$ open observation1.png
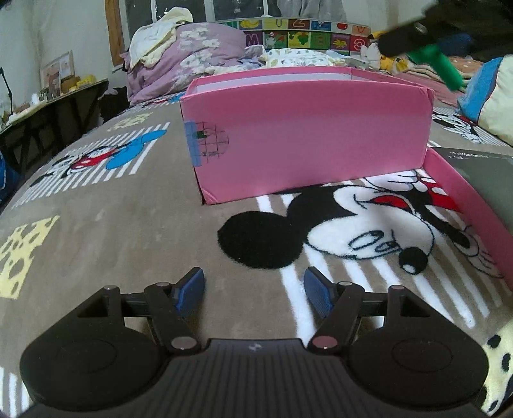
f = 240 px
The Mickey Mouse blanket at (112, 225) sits 21.9 centimeters from the camera.
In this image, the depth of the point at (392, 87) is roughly 18.7 centimeters.
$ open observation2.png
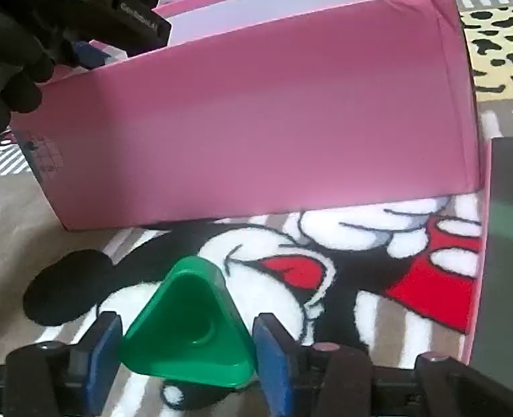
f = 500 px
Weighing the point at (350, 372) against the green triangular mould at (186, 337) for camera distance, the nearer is the point at (350, 372).
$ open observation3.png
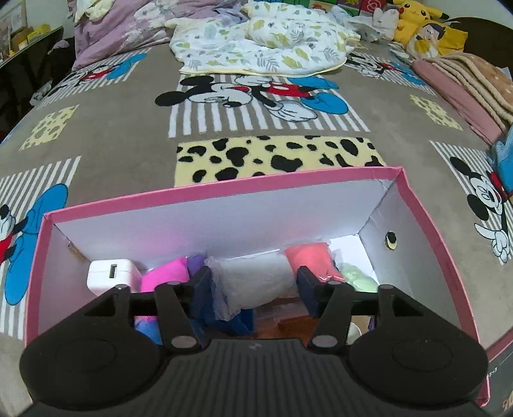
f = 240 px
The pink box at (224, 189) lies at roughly 14.9 centimeters from the camera.
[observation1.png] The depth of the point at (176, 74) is 99.2 centimeters.
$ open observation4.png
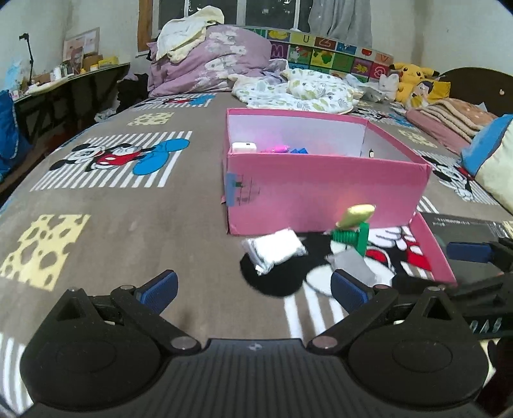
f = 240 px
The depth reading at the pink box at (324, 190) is 26.6 centimeters.
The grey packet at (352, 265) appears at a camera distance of 25.2 centimeters.
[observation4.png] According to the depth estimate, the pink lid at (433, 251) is 26.0 centimeters from the camera.
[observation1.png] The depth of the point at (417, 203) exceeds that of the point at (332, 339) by 14.7 centimeters.
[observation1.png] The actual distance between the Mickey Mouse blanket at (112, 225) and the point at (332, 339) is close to 23.4 centimeters.
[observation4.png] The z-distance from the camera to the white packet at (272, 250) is 26.5 centimeters.
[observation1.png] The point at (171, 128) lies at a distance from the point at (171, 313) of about 49.8 centimeters.
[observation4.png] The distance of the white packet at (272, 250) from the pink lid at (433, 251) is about 22.6 centimeters.
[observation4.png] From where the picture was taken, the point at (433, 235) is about 26.5 centimeters away.
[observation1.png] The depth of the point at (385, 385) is 4.0 centimeters.
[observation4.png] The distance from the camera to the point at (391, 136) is 35.0 centimeters.
